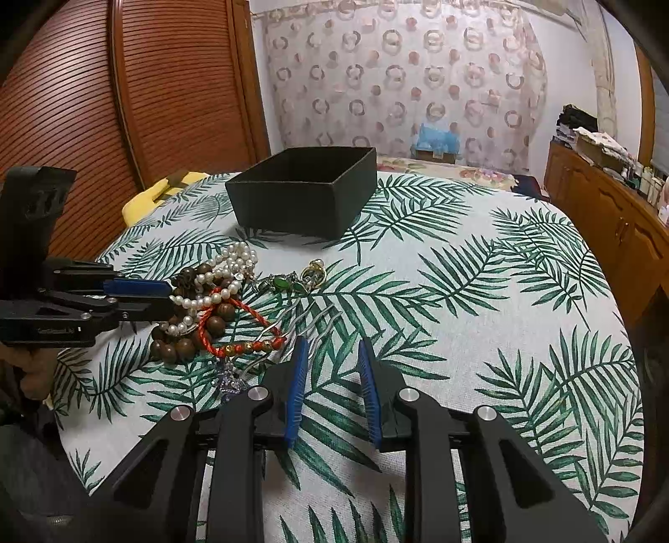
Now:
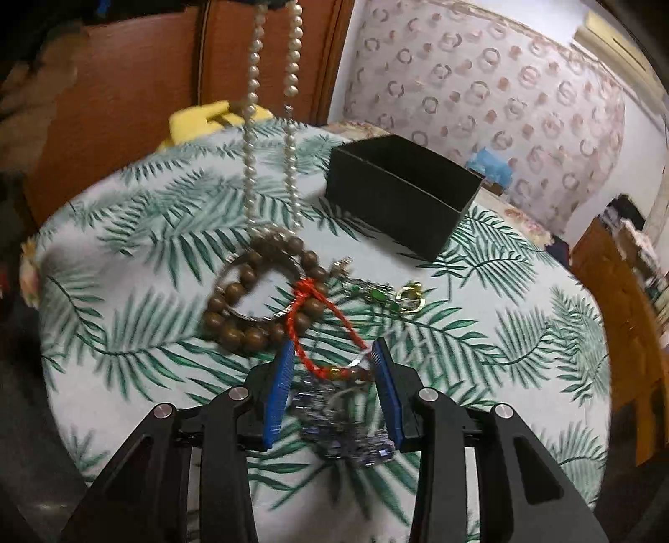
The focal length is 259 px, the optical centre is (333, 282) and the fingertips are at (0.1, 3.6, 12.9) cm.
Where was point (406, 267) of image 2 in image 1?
[312, 253]
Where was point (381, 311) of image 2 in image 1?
[288, 295]
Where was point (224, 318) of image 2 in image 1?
[162, 340]
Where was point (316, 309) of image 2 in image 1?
[227, 310]
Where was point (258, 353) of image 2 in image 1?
[192, 358]
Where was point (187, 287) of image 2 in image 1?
[142, 328]
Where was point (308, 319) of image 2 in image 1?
[221, 320]
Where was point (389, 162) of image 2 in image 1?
[293, 173]
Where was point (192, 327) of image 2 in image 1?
[147, 355]
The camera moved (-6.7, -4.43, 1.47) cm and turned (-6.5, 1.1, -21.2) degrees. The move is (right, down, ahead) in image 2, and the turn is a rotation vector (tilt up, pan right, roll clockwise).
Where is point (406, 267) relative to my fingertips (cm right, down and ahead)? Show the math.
Same point in image 1: (312, 253)
Lens distortion: small
Without the rotation = (312, 253) rotated by (6.5, -1.1, 21.2) degrees = (324, 217)
Parallax in x = 324 - 406 = -82 px
Pixels from centre = 324 - 333 = -9 px
Depth = (focal length × move right - pixels from centre × move ahead) / parallax = (259 × (-6.7) - (-9) × 1.47) / (-82) = (-1735.3 - (-13.23)) / (-82) = -1722.07 / (-82) = 21.0 cm
Right of the camera ≈ 6.2 cm
Down from the camera ≈ -1.2 cm
Offset = (right, down, depth) - fingertips = (6.2, -1.2, 21.0) - (0.1, 3.6, 12.9) = (6.1, -4.8, 8.1) cm
Between the fingers? no
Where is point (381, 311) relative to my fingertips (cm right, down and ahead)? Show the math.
Same point in image 1: (288, 295)
Lens distortion: small
Without the rotation = (288, 295) rotated by (6.5, -1.1, 21.2) degrees = (286, 248)
Parallax in x = 286 - 381 = -95 px
Pixels from centre = 286 - 333 = -47 px
Depth = (focal length × move right - pixels from centre × move ahead) / parallax = (259 × (-6.7) - (-47) × 1.47) / (-95) = (-1735.3 - (-69.09)) / (-95) = -1666.21 / (-95) = 17.5 cm
Right of the camera = (x - centre x) × depth / focal length = (381 - 333) × 17.5 / 259 = 3.2 cm
Down from the camera = (y - centre y) × depth / focal length = (311 - 282) × 17.5 / 259 = 2.0 cm
Offset = (right, down, depth) - fingertips = (3.2, 2.0, 17.5) - (0.1, 3.6, 12.9) = (3.1, -1.6, 4.6) cm
Between the fingers? no
